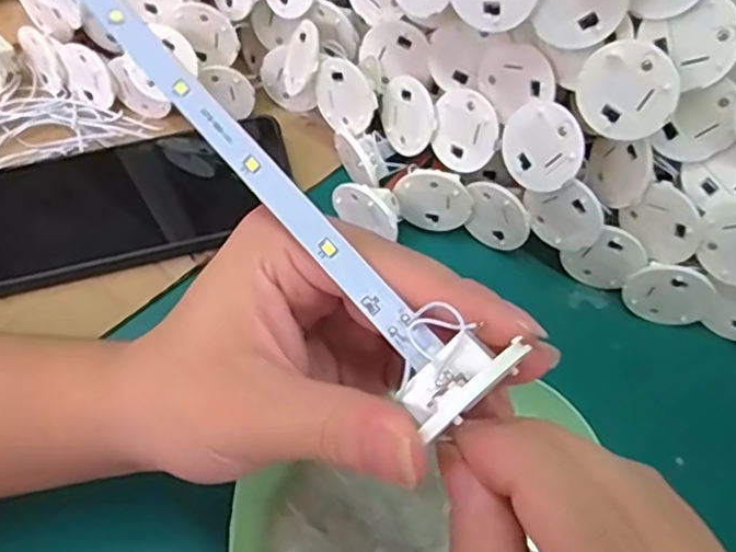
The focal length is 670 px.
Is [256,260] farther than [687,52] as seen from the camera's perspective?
No

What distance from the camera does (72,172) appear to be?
0.37 meters

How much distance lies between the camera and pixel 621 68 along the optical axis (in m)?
0.26

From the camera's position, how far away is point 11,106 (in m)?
0.40

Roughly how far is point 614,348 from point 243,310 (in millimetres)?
202

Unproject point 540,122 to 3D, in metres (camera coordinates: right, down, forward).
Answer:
(0.074, -0.066, 0.288)

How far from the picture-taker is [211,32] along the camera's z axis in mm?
362

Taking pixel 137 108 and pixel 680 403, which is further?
pixel 137 108

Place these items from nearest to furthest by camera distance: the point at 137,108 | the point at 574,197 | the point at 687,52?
the point at 687,52 < the point at 574,197 < the point at 137,108

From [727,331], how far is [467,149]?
0.15 metres

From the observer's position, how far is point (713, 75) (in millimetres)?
268

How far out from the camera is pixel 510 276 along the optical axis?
34.0 centimetres

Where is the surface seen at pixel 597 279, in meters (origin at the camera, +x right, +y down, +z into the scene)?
(0.113, 0.002, 0.329)

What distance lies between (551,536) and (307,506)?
0.507ft

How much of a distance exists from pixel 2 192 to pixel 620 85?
0.31 m

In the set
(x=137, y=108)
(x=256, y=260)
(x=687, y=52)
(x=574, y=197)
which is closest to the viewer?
(x=256, y=260)

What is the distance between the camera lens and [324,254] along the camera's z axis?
17.8 cm

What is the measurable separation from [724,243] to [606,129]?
7.5 centimetres

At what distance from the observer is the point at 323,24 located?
35.6cm

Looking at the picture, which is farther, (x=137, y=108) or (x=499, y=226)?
(x=137, y=108)

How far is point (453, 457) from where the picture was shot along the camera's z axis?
0.16 meters

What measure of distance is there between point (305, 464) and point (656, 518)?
0.538 feet

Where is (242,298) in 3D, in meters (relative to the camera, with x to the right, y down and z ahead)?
(-0.035, 0.006, 0.191)
